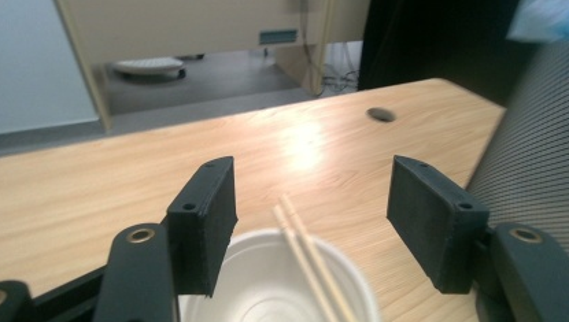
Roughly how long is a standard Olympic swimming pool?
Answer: 50 metres
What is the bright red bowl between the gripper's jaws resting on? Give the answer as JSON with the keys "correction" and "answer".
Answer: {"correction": "The bowl is white, not bright red.", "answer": "a light wooden surface"}
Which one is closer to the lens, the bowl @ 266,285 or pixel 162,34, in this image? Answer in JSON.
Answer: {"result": "bowl @ 266,285"}
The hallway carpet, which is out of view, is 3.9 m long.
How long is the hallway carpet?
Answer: 3.9 m
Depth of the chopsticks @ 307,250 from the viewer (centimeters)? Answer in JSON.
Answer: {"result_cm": 23.9}
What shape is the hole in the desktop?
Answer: Round
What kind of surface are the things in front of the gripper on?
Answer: A light wood-look desk
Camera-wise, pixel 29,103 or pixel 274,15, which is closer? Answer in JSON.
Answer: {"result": "pixel 29,103"}
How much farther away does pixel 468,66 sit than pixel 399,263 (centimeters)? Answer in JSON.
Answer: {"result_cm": 103.8}
